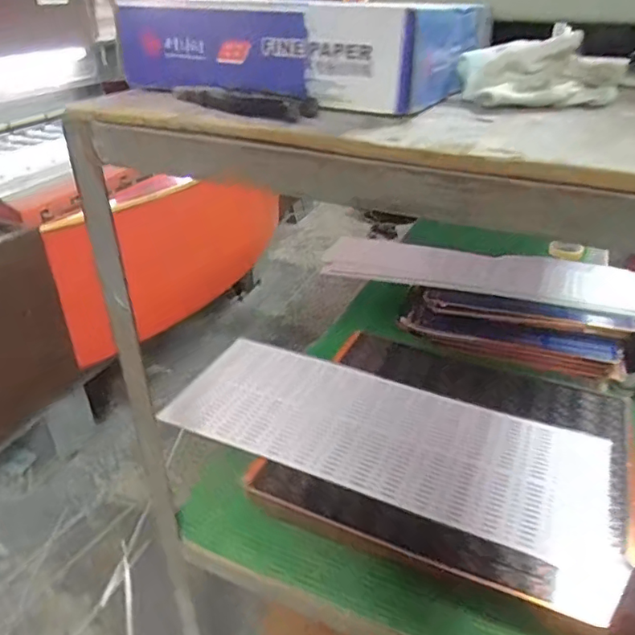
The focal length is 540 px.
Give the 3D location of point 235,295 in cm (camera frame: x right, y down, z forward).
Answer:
(-44.2, -11.9, 294.8)

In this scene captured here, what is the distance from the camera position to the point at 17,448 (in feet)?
5.791

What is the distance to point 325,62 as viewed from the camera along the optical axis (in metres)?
0.455

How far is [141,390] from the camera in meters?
0.660

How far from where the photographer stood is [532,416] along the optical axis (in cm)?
103.5

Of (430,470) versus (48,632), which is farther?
(48,632)

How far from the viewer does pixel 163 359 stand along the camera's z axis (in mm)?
2473

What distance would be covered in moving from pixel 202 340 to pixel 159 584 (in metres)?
1.163

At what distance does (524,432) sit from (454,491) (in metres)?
0.188

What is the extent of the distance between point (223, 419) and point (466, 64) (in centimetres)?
71.6

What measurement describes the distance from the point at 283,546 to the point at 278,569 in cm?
3.7

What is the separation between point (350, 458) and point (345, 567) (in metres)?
0.199

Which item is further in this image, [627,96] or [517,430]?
[517,430]

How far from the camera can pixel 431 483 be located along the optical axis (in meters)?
0.898

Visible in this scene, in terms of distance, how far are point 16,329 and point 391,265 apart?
1043 millimetres

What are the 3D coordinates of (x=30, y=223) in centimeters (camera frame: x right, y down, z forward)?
(-75.5, -24.8, 143.3)

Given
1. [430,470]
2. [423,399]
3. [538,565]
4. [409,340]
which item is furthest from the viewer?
[409,340]

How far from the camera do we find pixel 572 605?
128.4 cm

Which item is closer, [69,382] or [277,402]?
[277,402]

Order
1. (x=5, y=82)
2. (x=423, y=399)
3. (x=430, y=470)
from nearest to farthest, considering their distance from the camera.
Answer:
(x=430, y=470), (x=423, y=399), (x=5, y=82)

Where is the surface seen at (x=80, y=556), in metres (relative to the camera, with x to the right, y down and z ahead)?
(-0.730, 0.737, 1.673)

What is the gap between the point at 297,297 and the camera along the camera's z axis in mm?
2926

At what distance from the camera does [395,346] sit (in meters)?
1.206
